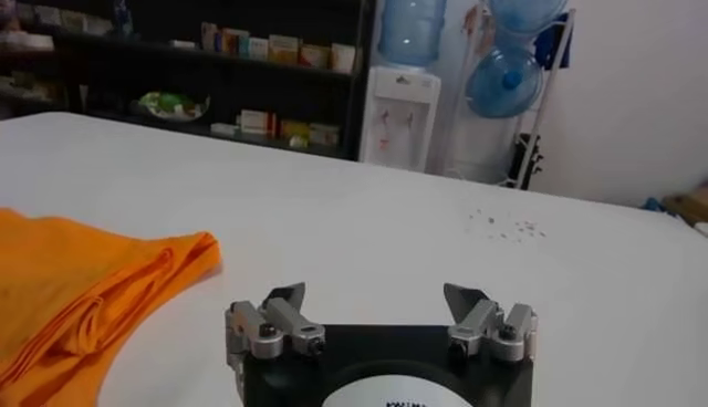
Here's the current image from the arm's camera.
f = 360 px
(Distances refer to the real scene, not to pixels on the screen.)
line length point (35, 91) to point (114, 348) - 8 feet
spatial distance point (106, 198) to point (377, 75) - 4 feet
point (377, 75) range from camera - 5 feet
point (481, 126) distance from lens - 6 feet
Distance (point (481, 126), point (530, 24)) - 2 feet
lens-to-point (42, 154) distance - 2 feet
